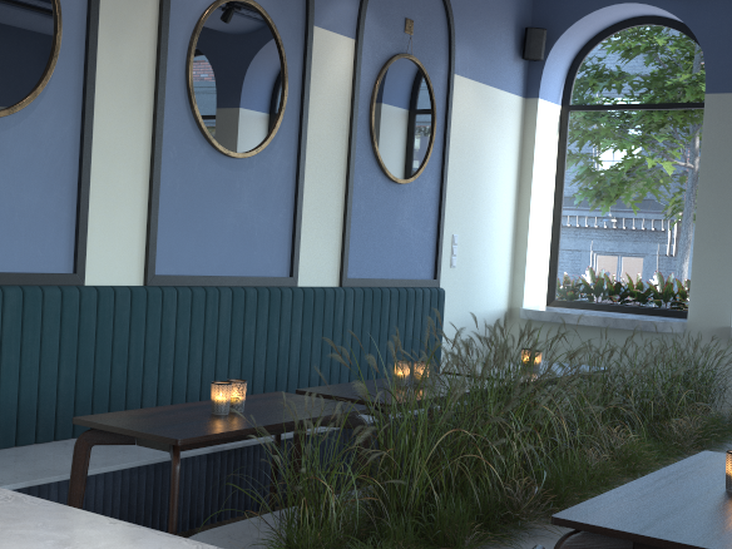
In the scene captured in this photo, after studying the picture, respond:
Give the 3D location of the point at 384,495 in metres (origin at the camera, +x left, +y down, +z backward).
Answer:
(-0.06, 0.72, -3.60)

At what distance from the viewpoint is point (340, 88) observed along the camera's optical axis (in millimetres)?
6802

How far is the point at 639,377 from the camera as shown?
559 cm

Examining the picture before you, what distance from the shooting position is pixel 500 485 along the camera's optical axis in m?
3.93

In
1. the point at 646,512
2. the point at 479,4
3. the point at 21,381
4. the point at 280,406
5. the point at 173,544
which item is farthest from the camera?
the point at 479,4

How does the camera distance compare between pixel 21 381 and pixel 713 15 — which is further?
pixel 713 15

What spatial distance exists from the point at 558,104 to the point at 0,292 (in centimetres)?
595

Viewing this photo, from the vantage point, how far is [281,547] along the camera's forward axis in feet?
10.5

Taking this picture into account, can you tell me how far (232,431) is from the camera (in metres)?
3.78

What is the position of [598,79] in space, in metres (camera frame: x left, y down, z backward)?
(-1.90, -1.60, -9.33)

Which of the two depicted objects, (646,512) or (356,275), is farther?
(356,275)

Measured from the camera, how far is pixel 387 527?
11.5 feet

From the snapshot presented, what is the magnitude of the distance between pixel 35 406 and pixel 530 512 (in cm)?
225

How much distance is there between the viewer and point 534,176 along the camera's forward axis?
29.9 ft

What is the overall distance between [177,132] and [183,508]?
1882 mm

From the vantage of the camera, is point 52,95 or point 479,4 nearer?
point 52,95

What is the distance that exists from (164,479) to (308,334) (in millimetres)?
1911

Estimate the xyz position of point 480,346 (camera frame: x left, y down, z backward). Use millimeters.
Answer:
(-887, 562, -8742)

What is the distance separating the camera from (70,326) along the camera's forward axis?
16.1ft

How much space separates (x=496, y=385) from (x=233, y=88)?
2506 mm

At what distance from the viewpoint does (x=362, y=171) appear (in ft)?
23.3

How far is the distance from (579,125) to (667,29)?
1002 mm

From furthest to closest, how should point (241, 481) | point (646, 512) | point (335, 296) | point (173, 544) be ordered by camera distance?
point (335, 296) > point (241, 481) > point (646, 512) > point (173, 544)
